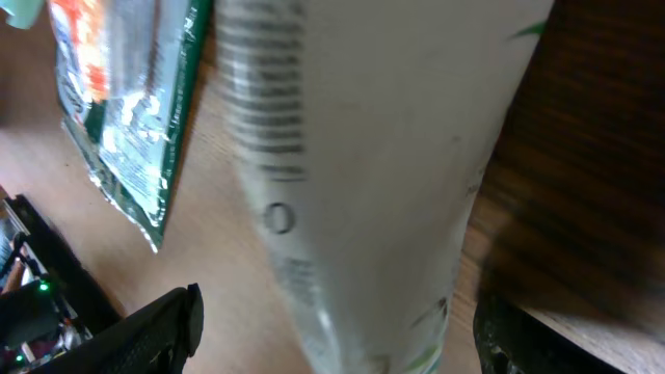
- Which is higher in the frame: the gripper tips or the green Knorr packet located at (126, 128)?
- the green Knorr packet located at (126, 128)
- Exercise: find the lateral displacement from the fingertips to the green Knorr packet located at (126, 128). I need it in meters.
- left: 0.113 meters
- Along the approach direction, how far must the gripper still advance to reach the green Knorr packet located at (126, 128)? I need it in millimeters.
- 108 millimeters
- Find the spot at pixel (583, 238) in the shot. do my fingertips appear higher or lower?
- lower
